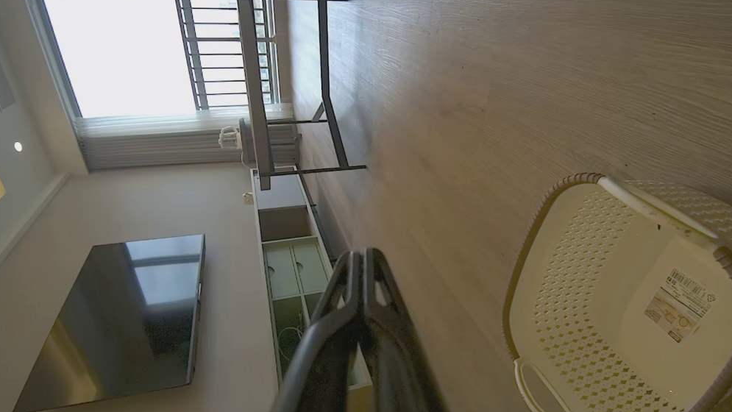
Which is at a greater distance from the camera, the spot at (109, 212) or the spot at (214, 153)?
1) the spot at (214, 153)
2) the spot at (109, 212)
1) the spot at (214, 153)
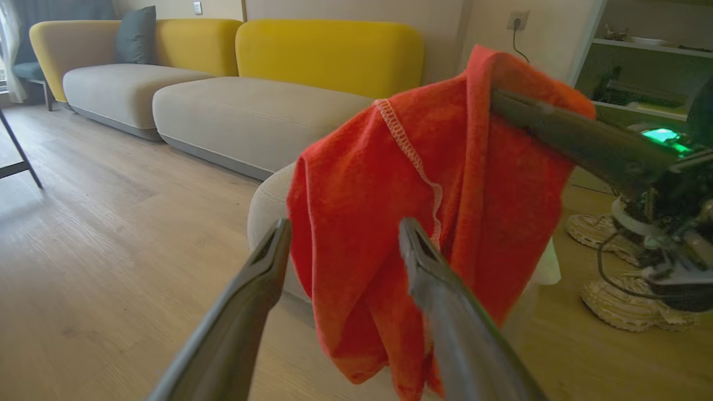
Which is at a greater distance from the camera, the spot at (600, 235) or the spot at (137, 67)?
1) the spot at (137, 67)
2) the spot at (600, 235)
1) the spot at (137, 67)
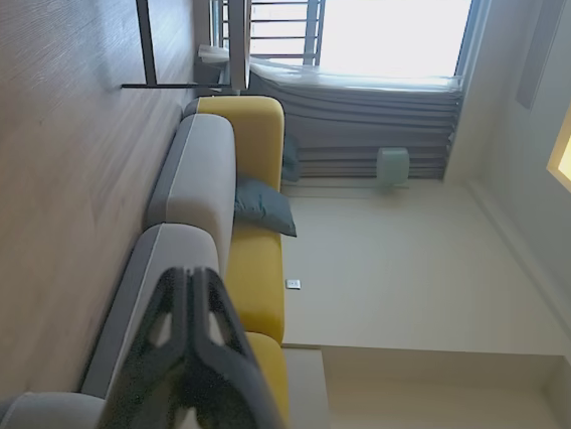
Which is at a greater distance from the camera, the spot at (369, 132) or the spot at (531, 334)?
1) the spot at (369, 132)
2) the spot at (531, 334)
1) the spot at (369, 132)
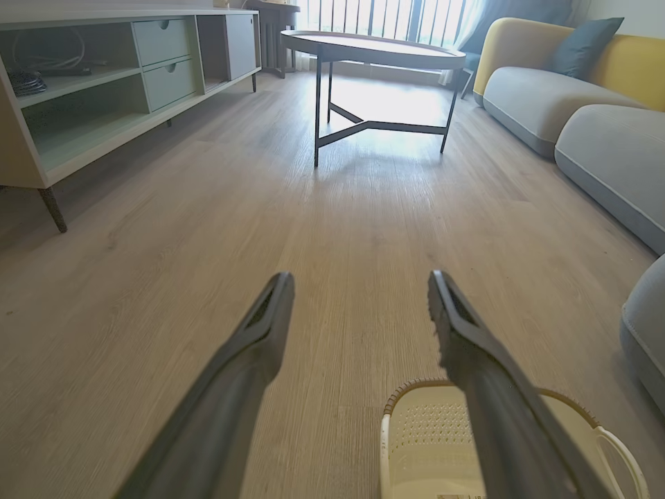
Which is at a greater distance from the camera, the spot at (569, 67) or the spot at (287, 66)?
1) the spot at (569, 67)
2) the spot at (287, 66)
2) the spot at (287, 66)
